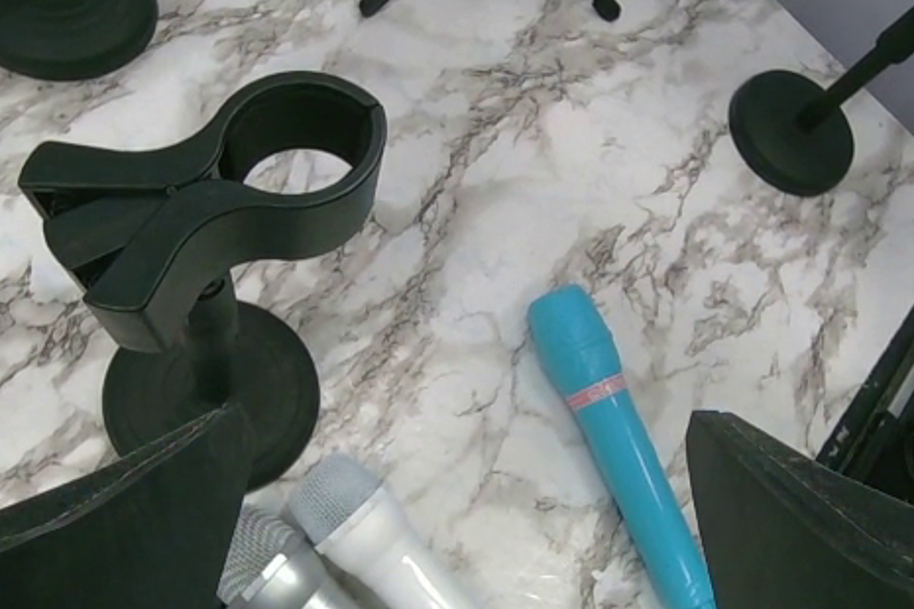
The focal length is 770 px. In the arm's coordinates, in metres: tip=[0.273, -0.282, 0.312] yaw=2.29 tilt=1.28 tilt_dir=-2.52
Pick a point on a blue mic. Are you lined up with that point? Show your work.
Blue mic: pixel (624, 466)
Going straight down, the gripper lands at: (332, 565)
Error right in the image ≈ 0.162 m
Error up in the image ≈ 0.061 m
Image right, in the arm's axes = (cos(yaw), sin(yaw)) = (cos(2.29), sin(2.29)) = (-0.659, 0.752)
Image up, in the arm's axes = (-sin(yaw), cos(yaw)) = (-0.752, -0.659)
Move = error right × image right + error up × image up = 0.162 × (-0.659, 0.752) + 0.061 × (-0.752, -0.659) = (-0.153, 0.082) m
Target = tip + move = (0.273, -0.282) + (-0.153, 0.082) = (0.120, -0.200) m
Distance to move = √((-0.153)² + 0.082²) = 0.174 m
Lined up (within 0.02 m)? 0.174 ≥ 0.02, so no
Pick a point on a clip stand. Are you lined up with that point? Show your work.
Clip stand: pixel (197, 230)
Going straight down, the gripper lands at: (332, 565)
Error right in the image ≈ -0.062 m
Error up in the image ≈ 0.063 m
Image right, in the arm's axes = (cos(yaw), sin(yaw)) = (cos(2.29), sin(2.29)) = (-0.659, 0.752)
Image up, in the arm's axes = (-sin(yaw), cos(yaw)) = (-0.752, -0.659)
Move = error right × image right + error up × image up = -0.062 × (-0.659, 0.752) + 0.063 × (-0.752, -0.659) = (-0.007, -0.088) m
Target = tip + move = (0.273, -0.282) + (-0.007, -0.088) = (0.266, -0.370) m
Distance to move = √((-0.007)² + (-0.088)²) = 0.088 m
Lined up (within 0.02 m)? 0.088 ≥ 0.02, so no
